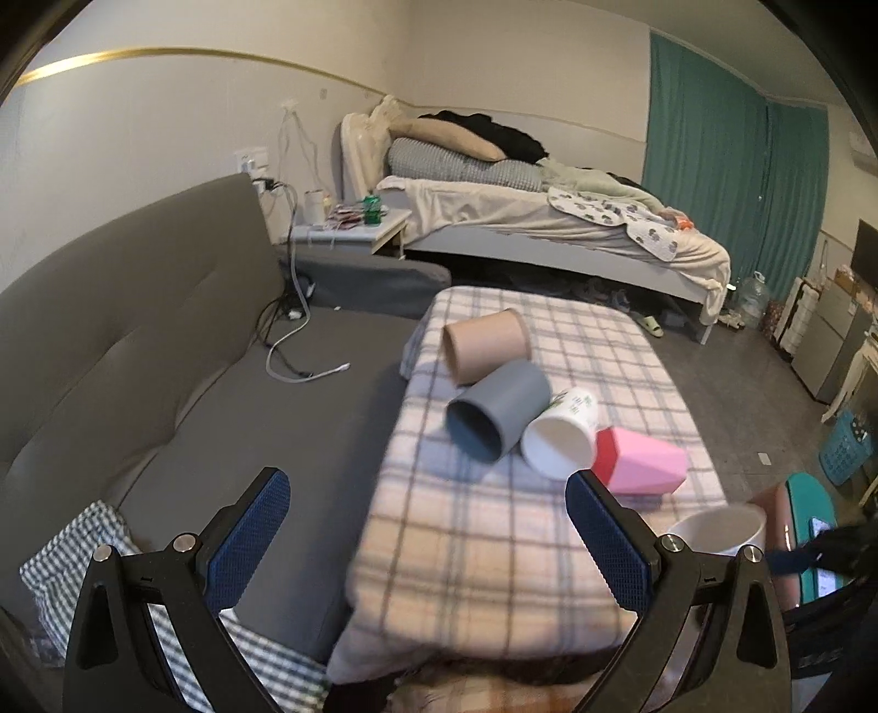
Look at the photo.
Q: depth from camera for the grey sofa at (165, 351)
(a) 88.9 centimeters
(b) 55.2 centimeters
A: b
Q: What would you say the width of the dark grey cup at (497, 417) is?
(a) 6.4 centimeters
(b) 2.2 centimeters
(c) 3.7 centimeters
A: a
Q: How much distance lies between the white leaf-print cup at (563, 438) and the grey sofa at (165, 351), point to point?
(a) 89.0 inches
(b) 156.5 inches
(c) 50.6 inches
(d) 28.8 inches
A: d
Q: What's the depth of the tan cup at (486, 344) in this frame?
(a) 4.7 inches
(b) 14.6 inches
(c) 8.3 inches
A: b
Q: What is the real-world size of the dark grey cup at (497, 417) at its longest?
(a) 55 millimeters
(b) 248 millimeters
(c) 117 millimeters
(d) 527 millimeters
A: c
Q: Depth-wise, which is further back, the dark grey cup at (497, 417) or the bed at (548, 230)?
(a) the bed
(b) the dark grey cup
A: a
